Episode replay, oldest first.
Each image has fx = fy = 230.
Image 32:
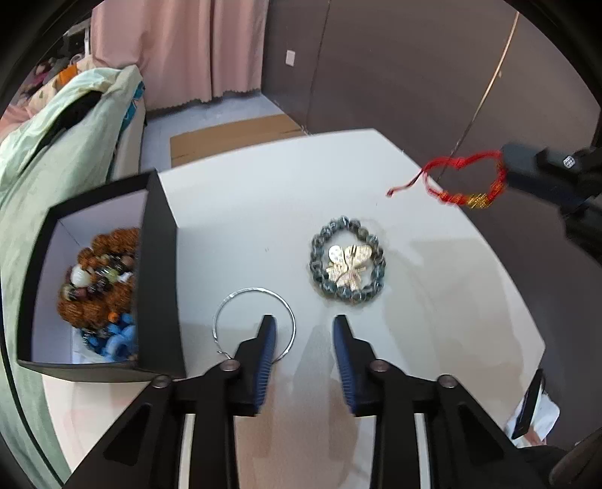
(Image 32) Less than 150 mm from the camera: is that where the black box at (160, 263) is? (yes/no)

yes

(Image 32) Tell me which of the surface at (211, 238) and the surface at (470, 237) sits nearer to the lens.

the surface at (211, 238)

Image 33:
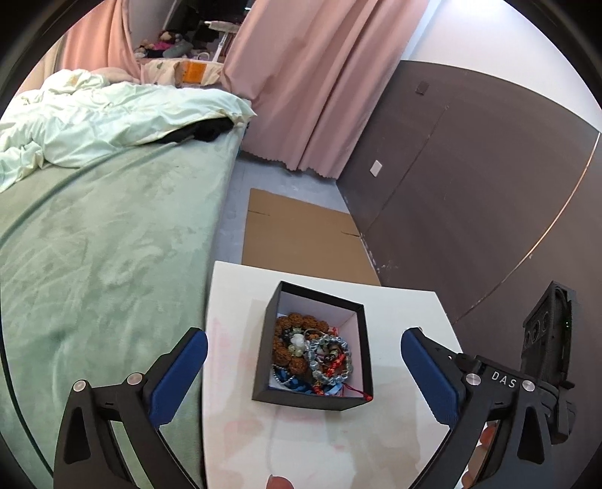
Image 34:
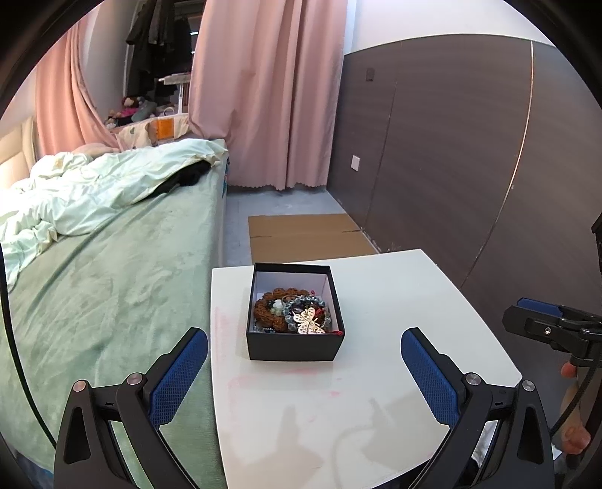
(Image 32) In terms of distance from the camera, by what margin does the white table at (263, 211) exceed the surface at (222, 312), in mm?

45 mm

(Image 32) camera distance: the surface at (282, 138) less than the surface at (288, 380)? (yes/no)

no

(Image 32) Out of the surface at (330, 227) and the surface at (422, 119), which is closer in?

the surface at (330, 227)

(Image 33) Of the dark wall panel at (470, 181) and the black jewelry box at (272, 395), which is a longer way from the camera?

the dark wall panel

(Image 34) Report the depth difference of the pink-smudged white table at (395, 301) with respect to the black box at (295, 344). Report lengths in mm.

119 mm

